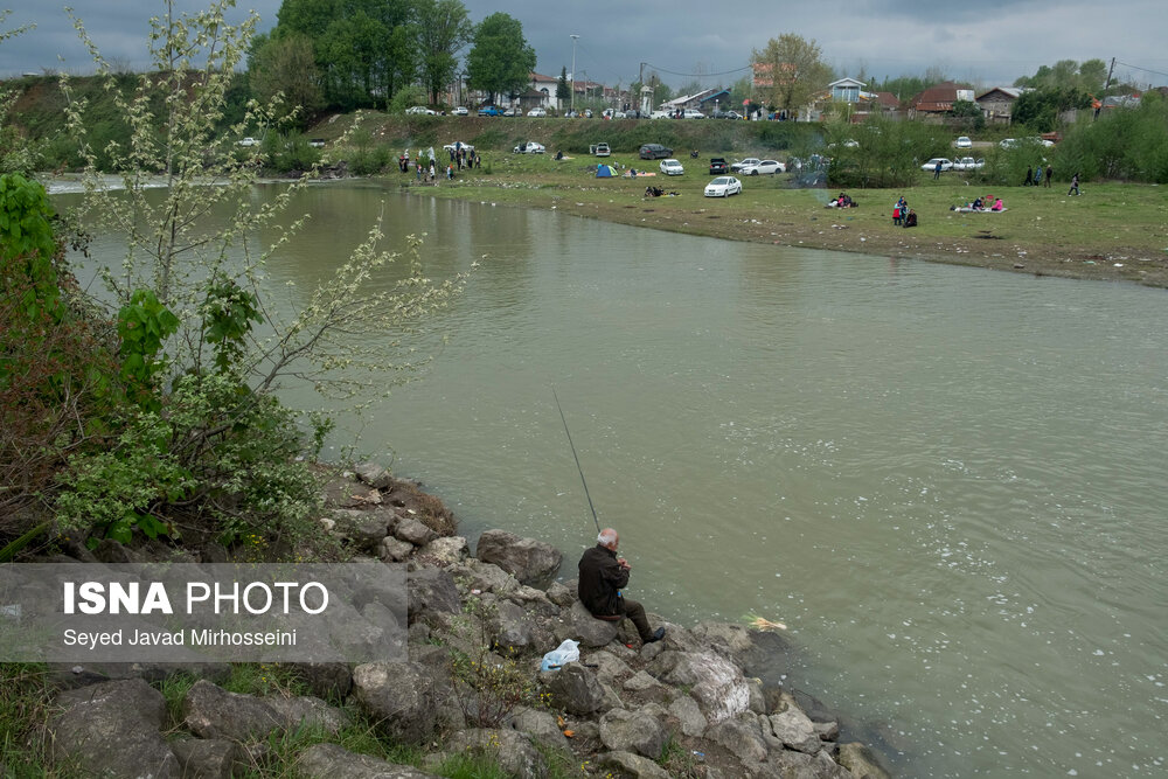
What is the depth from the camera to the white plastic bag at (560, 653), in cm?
714.8
